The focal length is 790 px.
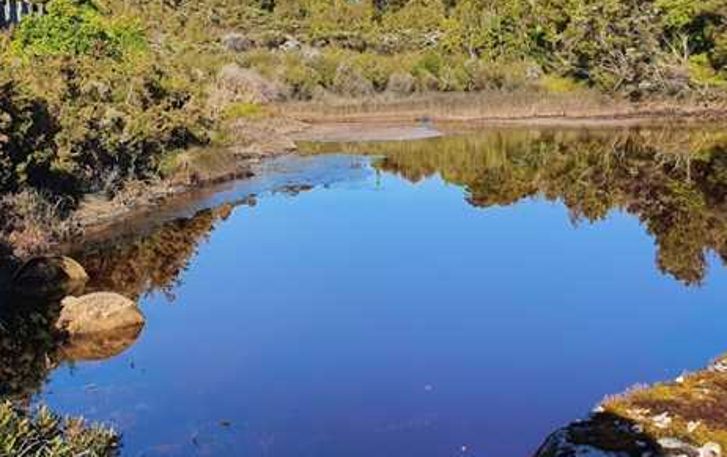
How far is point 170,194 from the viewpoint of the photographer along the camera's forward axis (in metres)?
27.2

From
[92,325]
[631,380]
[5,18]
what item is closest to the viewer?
[631,380]

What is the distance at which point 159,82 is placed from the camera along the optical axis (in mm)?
28367

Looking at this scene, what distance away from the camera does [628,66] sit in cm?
5718

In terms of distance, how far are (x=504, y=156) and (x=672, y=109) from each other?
2087 centimetres

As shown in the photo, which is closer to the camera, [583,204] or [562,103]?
[583,204]

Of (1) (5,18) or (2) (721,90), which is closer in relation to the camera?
(1) (5,18)

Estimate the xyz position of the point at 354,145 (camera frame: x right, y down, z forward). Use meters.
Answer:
(-0.57, -4.62, 43.91)

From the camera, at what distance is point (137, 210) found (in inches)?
953

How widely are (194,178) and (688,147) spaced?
21.9m

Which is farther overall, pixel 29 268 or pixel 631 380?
pixel 29 268

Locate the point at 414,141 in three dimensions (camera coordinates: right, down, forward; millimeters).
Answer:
(2782, -4988, 45224)

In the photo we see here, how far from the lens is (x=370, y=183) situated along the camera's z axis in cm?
3081

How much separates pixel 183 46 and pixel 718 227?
1694 inches

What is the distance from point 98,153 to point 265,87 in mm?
35386

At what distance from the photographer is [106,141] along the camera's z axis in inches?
940

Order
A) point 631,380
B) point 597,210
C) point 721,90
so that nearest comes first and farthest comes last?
point 631,380 < point 597,210 < point 721,90

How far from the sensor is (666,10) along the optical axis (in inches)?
2250

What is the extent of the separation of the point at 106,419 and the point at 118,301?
4268 millimetres

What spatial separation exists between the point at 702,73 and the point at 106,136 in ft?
143

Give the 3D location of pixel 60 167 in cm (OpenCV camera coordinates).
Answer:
(-821, -163, 2045)

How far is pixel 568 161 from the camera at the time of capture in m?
34.6

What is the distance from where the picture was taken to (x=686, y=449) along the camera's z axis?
5.60m
